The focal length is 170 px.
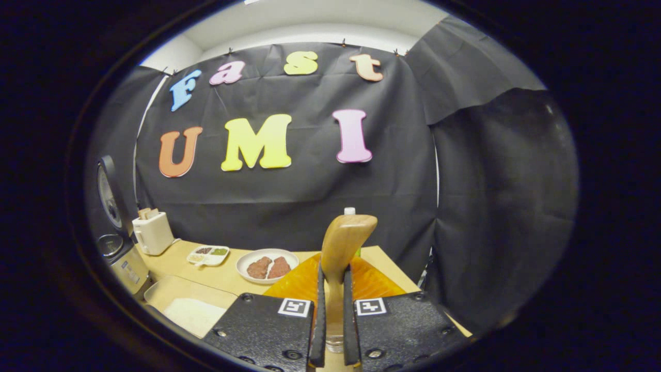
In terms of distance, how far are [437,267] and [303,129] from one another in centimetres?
115.7

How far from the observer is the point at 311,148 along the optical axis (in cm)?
73.8

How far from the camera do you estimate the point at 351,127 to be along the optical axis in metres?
0.74

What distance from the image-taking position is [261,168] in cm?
71.3

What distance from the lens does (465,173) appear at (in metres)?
0.56

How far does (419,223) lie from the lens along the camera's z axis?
2.464 ft

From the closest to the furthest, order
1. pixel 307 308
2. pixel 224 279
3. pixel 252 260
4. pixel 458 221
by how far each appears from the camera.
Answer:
pixel 307 308, pixel 224 279, pixel 252 260, pixel 458 221

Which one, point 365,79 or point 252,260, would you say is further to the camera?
point 365,79

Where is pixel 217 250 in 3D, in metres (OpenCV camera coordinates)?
(-0.446, 0.270, 0.497)

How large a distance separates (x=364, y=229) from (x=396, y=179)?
72.9 cm

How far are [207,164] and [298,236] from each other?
24.51 inches

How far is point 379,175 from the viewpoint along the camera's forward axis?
75.6 centimetres

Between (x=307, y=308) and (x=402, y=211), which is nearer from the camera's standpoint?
(x=307, y=308)

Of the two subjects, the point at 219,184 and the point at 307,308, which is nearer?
the point at 307,308

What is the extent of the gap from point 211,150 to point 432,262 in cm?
143.5

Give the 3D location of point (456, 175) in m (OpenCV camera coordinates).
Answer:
(0.603, -0.082, 0.621)

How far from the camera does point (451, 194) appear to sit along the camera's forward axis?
2.175ft

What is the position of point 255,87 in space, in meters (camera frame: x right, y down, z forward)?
(-0.420, -0.656, 0.683)

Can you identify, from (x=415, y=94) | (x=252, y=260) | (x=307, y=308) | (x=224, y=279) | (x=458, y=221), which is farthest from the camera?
(x=415, y=94)

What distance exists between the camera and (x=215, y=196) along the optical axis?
26.19 inches

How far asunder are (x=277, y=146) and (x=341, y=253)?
73.0cm

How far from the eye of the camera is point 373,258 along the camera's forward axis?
503 millimetres

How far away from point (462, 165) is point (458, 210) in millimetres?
241
